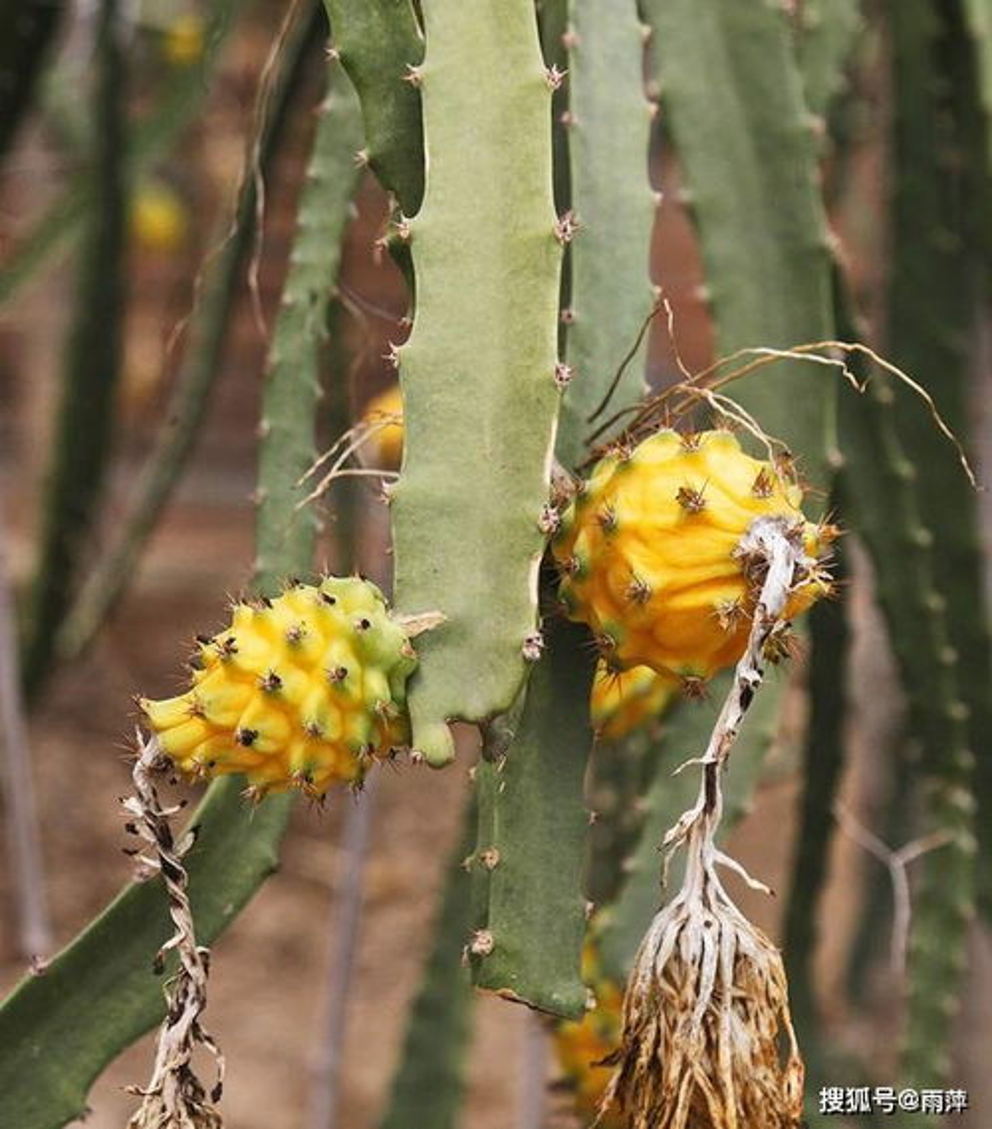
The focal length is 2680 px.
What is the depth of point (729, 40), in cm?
114.0
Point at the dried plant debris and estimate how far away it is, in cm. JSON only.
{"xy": [709, 941], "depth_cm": 83.0}
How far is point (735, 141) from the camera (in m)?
1.127
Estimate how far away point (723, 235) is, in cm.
111.8
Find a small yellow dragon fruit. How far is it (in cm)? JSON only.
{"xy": [679, 552], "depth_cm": 86.0}
